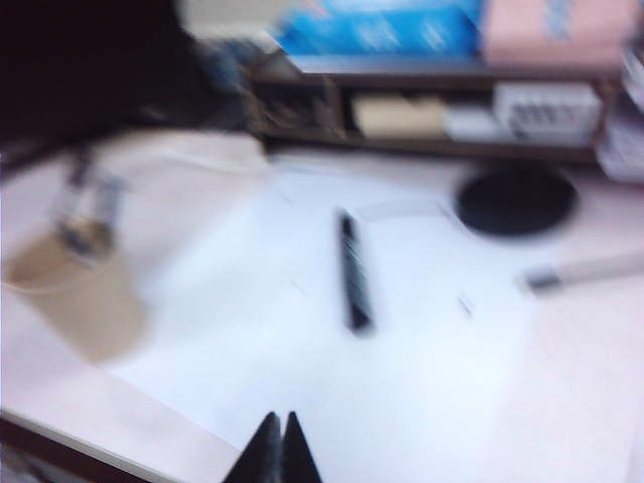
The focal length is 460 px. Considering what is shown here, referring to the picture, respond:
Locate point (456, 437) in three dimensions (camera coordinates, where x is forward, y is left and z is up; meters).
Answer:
(0.257, -0.072, -0.110)

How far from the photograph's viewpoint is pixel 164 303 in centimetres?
38.2

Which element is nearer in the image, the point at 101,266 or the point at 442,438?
the point at 442,438

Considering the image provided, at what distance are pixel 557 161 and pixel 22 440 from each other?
0.52m

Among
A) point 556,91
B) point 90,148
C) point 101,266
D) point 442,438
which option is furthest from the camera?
point 90,148

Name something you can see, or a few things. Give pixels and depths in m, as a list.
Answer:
- cup [82, 292]: 0.284 m
- blurred dark bar [352, 273]: 0.357 m
- table [423, 382]: 0.287 m

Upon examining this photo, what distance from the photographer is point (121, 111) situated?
1.993ft

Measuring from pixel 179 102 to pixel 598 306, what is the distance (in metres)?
0.54

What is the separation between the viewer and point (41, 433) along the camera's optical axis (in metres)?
0.32

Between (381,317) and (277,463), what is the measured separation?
0.26m

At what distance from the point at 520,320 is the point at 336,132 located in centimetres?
27.5

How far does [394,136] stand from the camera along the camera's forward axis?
1.556 ft

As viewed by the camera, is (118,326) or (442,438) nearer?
(442,438)

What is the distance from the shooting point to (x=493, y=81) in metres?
0.40

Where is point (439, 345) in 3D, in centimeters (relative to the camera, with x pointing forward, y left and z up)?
(30.8, -7.5, -7.1)

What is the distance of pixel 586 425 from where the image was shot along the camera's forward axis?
9.91 inches

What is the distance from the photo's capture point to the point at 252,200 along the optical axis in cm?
49.3

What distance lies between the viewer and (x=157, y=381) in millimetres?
319
